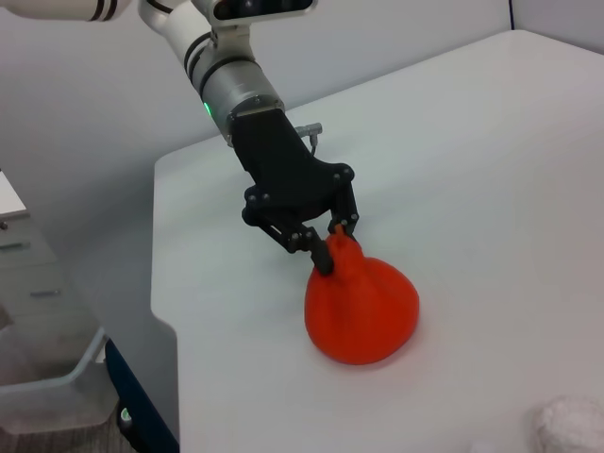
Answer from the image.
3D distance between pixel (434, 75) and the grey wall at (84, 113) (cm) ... 50
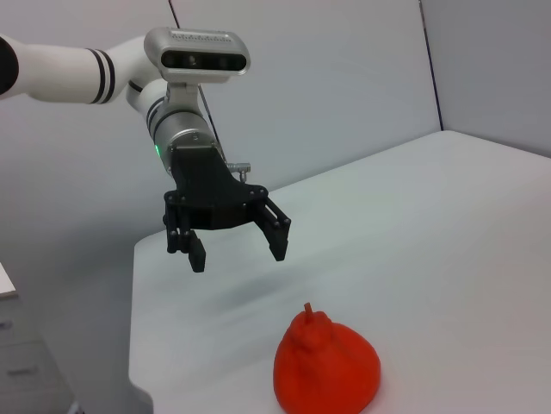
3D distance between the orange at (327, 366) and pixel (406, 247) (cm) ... 26
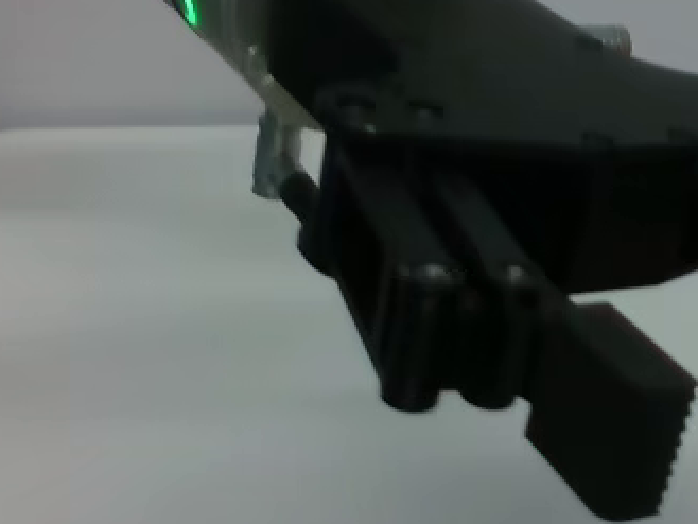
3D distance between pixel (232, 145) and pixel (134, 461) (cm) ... 29
